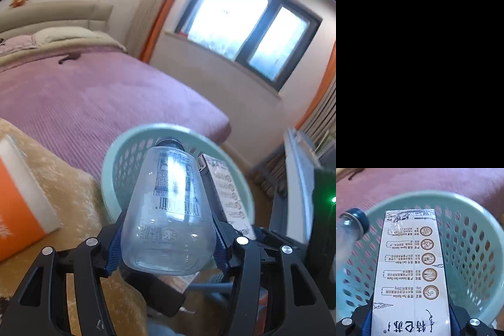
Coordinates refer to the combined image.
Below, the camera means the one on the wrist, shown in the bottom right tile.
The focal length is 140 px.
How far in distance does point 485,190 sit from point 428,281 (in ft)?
2.050

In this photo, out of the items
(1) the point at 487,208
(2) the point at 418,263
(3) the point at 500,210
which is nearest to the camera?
(2) the point at 418,263

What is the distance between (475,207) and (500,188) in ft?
1.960

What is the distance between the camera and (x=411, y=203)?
0.264 meters

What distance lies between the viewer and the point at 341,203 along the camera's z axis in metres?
0.744

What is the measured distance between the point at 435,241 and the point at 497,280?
0.085m

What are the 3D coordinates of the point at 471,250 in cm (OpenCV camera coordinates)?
(9.9, -0.4, 25.5)

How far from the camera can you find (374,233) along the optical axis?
0.274 metres

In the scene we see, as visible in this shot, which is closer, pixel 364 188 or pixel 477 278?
pixel 477 278

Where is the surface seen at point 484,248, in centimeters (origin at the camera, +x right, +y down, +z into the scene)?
(10.3, -0.8, 20.6)

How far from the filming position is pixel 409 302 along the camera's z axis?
9.8 cm

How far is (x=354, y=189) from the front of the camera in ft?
2.696

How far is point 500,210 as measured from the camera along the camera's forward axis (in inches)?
28.58

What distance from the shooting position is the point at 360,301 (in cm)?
20.7

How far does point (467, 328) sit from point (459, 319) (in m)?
0.010

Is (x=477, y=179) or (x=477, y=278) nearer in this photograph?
(x=477, y=278)

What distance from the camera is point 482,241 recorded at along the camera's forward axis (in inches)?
8.28
